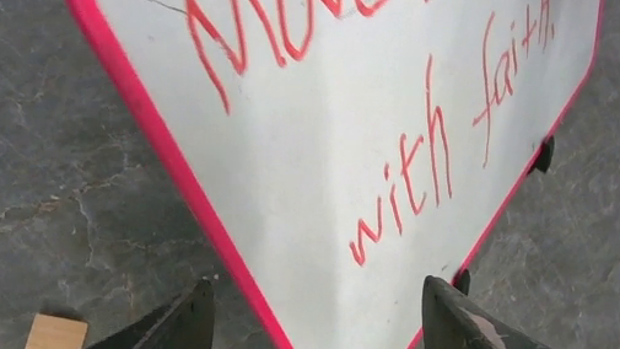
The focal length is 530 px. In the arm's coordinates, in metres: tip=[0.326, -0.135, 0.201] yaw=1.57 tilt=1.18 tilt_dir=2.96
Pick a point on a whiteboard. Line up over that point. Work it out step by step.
Whiteboard: at (348, 64)
Spot straight below the gripper: (249, 312)
Error right in the picture ≈ 0.026 m
Error up in the picture ≈ 0.094 m
Picture right, in the arm's axes = (cos(yaw), sin(yaw)) = (cos(1.57), sin(1.57)) = (0.001, 1.000)
Picture up, in the arm's axes = (-sin(yaw), cos(yaw)) = (-1.000, 0.001)
Move = error right · picture right + error up · picture up = 0.026 · (0.001, 1.000) + 0.094 · (-1.000, 0.001) = (-0.094, 0.026) m
New position = tip + move = (0.326, -0.135) + (-0.094, 0.026) = (0.232, -0.109) m
Length of the move = √((-0.094)² + 0.026²) = 0.098 m
Lined up already (within 0.02 m)? 0.098 ≥ 0.02, so no
